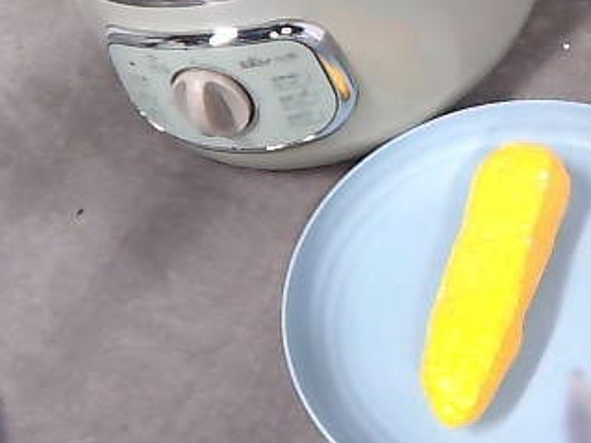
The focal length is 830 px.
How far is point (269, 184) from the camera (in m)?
0.461
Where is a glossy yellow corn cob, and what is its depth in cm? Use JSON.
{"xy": [521, 188], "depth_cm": 35.8}
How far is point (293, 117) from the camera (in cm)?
38.4
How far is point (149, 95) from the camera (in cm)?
40.4
